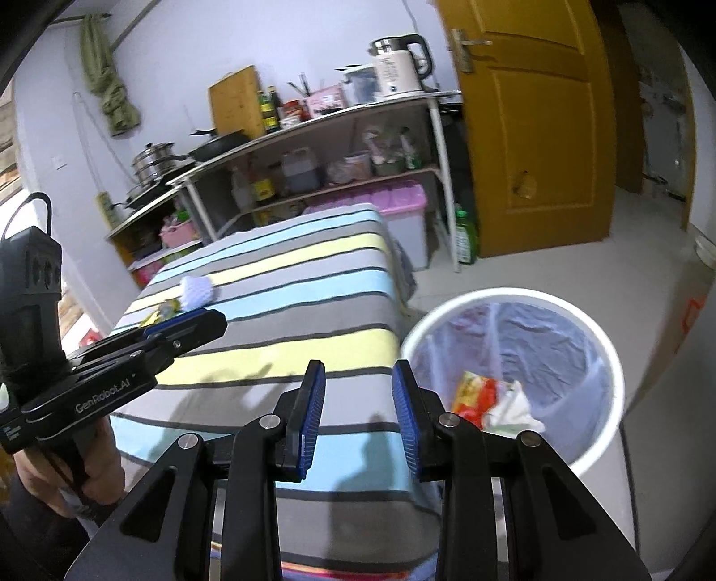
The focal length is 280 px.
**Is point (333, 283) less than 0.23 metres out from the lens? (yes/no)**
No

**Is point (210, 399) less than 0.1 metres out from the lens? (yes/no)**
No

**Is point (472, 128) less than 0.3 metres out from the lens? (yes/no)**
No

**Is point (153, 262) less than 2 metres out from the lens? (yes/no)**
Yes

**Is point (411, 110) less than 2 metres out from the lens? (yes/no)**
Yes

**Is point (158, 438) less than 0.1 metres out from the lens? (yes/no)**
No

